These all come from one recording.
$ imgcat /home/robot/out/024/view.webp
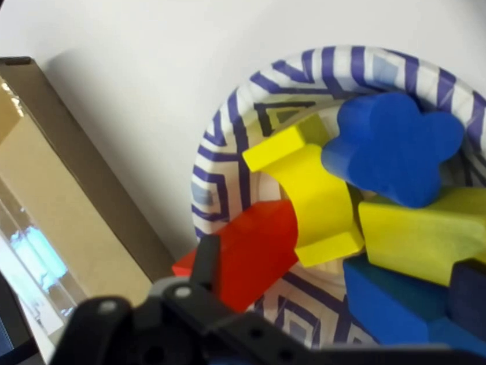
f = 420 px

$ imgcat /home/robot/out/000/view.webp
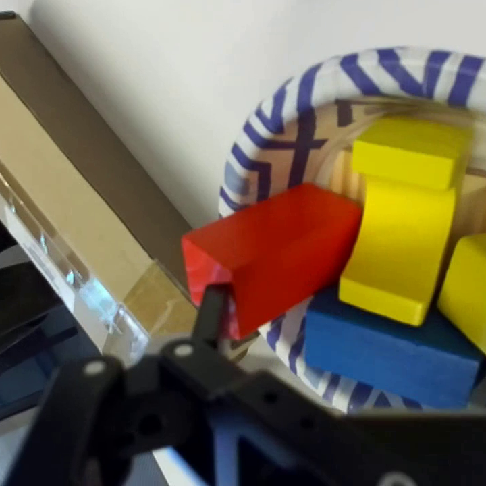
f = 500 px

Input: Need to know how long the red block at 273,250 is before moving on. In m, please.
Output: 0.07m.
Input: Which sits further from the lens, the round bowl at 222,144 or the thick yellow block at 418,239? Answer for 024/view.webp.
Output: The round bowl.
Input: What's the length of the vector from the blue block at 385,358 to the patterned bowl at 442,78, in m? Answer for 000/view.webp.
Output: 0.10m.
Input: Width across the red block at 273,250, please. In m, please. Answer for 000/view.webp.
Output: 0.04m.
